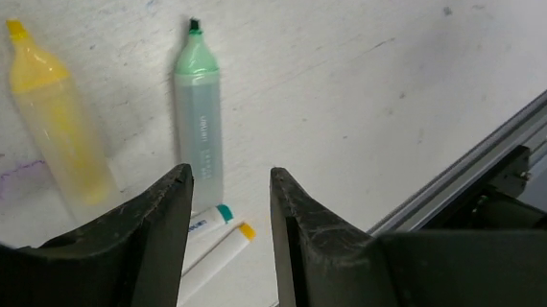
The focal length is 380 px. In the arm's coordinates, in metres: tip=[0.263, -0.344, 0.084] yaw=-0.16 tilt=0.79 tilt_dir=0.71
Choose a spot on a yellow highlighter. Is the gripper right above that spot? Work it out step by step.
Yellow highlighter: at (44, 91)
Spot straight below the gripper: (168, 133)
Gap right in the picture ≈ -0.057 m
Gap up in the picture ≈ 0.031 m
Picture right, in the arm's axes = (cos(yaw), sin(yaw)) = (cos(-0.16), sin(-0.16)) = (0.987, -0.159)
Picture up, in the arm's axes = (-sin(yaw), cos(yaw)) = (0.159, 0.987)
Move = gap right · picture right + gap up · picture up = -0.057 · (0.987, -0.159) + 0.031 · (0.159, 0.987) = (-0.051, 0.040) m
New position = tip + move = (0.263, -0.344) + (-0.051, 0.040) = (0.212, -0.304) m
Distance to move = √((-0.051)² + 0.040²) = 0.065 m
Lined up (within 0.02 m)? 0.065 ≥ 0.02, so no
